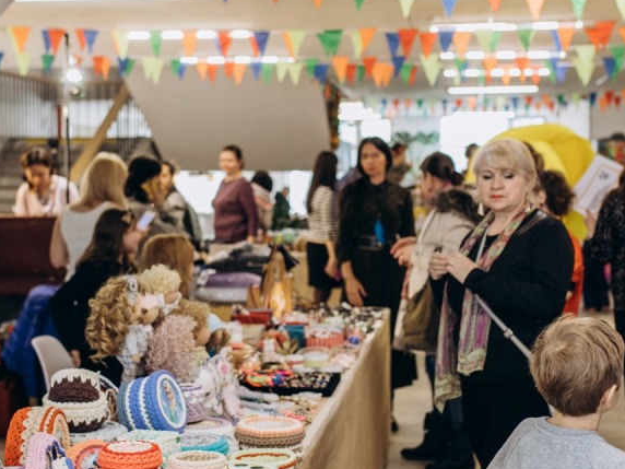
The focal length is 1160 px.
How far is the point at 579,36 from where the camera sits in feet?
44.8

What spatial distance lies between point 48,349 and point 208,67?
1112cm

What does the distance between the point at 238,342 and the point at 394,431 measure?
9.01 ft

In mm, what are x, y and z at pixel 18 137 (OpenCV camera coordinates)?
(-4925, -1626, 19249)

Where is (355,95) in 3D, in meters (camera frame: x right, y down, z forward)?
(0.91, -2.93, 24.59)

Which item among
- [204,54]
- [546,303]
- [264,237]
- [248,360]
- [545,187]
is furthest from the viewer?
[204,54]

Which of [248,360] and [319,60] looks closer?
[248,360]

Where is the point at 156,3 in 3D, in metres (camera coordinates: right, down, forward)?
(-1.35, -2.00, 10.04)

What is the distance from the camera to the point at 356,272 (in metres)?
6.93

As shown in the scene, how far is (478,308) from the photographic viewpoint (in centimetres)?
377

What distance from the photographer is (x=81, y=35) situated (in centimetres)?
1192

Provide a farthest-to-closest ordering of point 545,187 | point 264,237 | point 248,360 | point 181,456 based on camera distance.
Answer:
point 264,237 → point 545,187 → point 248,360 → point 181,456

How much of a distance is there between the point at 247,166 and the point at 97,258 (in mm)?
14612

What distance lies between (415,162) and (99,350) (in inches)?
1203

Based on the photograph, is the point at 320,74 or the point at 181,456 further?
the point at 320,74

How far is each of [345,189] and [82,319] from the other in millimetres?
2229

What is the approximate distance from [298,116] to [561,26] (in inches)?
252

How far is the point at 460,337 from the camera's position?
12.6 ft

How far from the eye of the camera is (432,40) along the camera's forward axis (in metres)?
12.7

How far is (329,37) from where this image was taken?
480 inches

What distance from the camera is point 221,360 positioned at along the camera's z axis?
3749mm

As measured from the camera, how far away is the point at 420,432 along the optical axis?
288 inches
